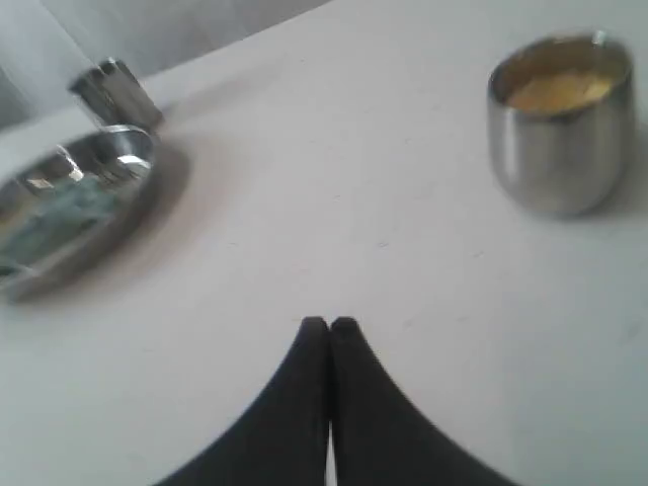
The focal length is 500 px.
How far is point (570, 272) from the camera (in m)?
0.27
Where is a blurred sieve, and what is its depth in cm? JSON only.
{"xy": [72, 201], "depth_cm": 48.5}
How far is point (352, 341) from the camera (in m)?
0.10
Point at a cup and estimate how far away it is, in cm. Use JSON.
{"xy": [560, 132], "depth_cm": 24.1}
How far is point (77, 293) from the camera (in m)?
0.44
